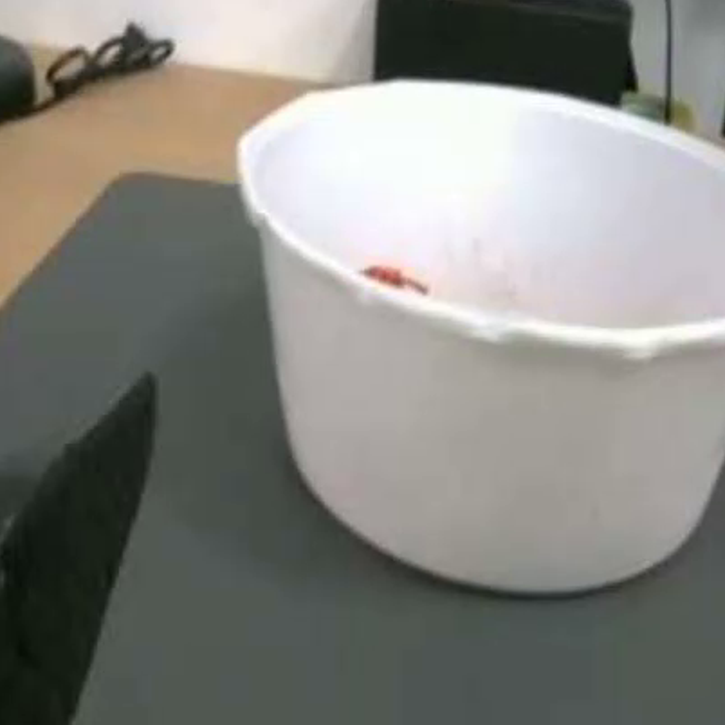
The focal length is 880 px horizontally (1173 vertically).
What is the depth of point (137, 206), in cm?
56.5
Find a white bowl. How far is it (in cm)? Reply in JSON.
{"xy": [522, 426], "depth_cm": 28.8}
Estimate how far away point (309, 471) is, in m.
0.347
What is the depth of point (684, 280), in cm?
40.4
